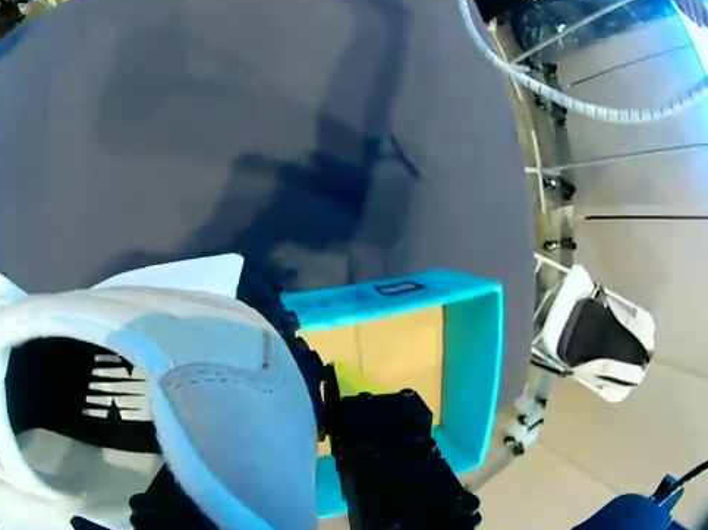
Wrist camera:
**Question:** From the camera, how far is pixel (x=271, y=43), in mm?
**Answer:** 371

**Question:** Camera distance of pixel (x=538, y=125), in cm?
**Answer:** 150.3

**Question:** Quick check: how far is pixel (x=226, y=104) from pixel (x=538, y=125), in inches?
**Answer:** 72.7

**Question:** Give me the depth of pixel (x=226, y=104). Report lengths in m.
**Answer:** 0.366

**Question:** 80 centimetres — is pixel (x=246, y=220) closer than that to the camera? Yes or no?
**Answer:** Yes

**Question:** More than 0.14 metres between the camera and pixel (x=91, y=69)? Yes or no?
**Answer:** Yes

